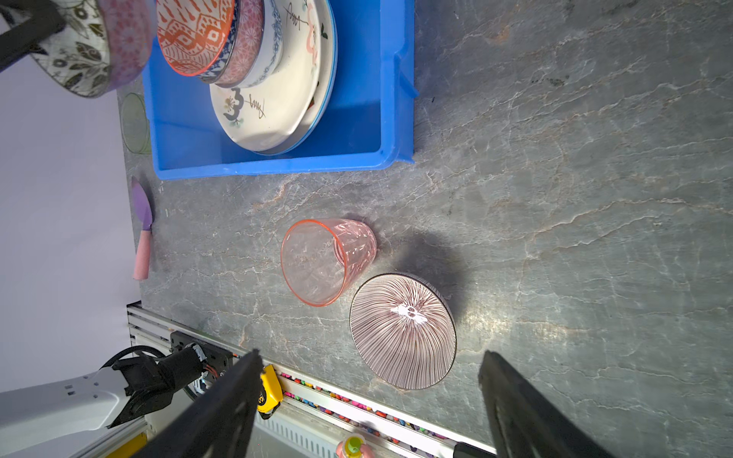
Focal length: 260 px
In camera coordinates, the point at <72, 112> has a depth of 558 mm.
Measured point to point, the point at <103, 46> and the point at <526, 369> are 452 mm apart.
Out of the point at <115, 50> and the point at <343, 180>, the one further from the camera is the point at <343, 180>.
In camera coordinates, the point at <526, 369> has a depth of 262 mm.
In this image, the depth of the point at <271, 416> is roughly 452 mm.
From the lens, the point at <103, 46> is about 192 mm away.
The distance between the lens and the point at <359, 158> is 213 mm.
